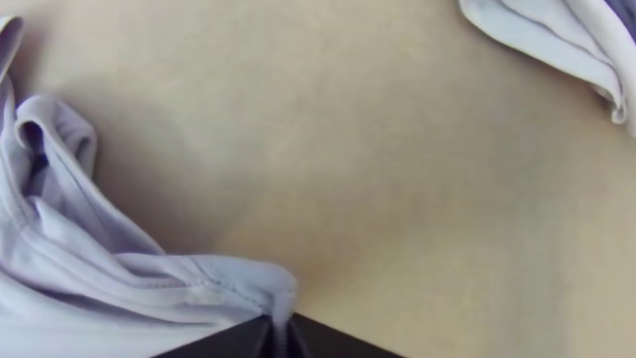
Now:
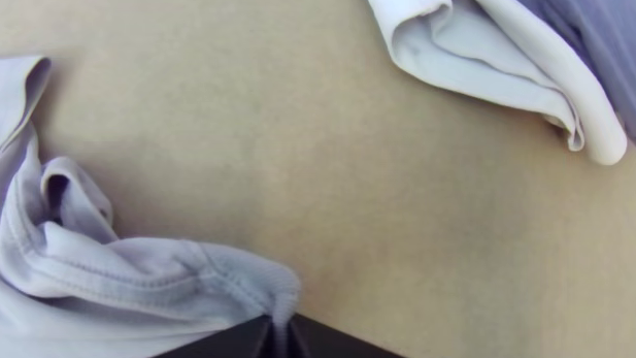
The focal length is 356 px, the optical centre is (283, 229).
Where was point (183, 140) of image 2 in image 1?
[249, 68]
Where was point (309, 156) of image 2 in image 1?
[378, 94]
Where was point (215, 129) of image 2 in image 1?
[283, 58]
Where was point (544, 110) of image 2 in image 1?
[596, 82]
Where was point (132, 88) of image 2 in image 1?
[191, 11]
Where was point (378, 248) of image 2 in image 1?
[438, 192]
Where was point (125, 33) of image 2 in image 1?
out of view
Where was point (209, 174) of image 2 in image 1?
[276, 104]
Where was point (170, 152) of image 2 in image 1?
[234, 79]
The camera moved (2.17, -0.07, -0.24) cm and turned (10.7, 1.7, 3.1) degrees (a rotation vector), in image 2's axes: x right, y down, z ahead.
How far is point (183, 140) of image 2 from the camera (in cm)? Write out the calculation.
Match in image 1: (249, 68)
Lens distortion: too large to triangulate
Depth ≈ 14.5 cm
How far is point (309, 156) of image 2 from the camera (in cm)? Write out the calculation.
Match in image 1: (378, 94)
Lens distortion: too large to triangulate
Depth ≈ 14.9 cm
